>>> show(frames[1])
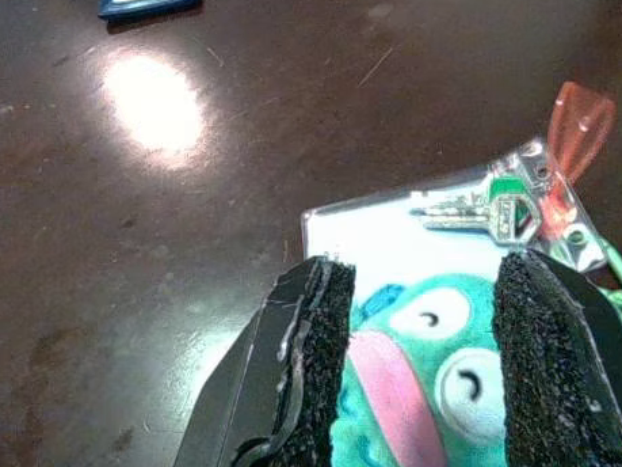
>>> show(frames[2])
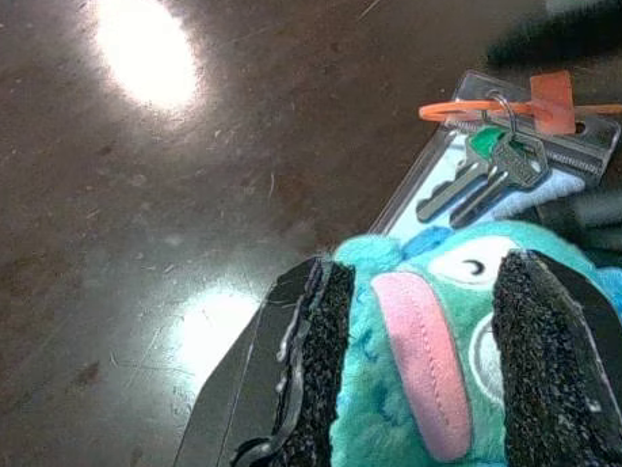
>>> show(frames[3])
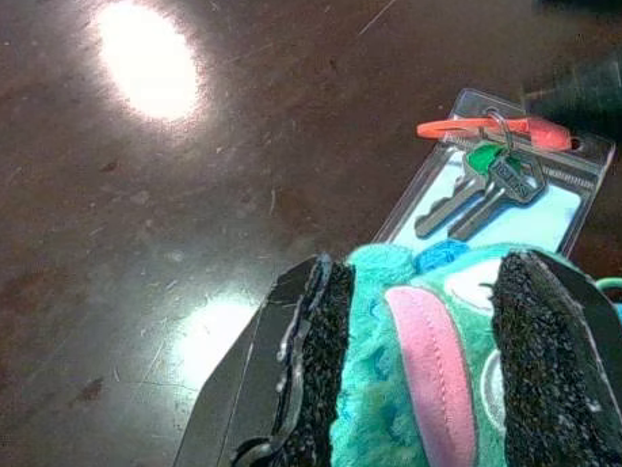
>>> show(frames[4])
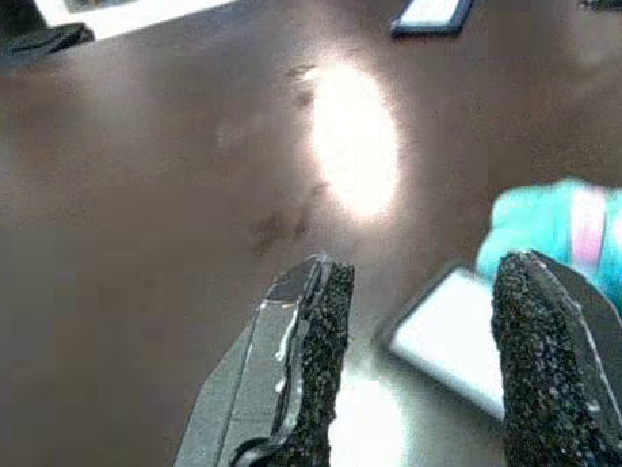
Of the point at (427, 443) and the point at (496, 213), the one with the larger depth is the point at (496, 213).
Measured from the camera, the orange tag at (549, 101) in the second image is 0.196 m away.
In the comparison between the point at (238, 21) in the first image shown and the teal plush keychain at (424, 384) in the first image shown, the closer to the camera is the teal plush keychain at (424, 384) in the first image shown.
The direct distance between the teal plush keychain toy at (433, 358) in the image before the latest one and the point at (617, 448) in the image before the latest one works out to 0.059 m.
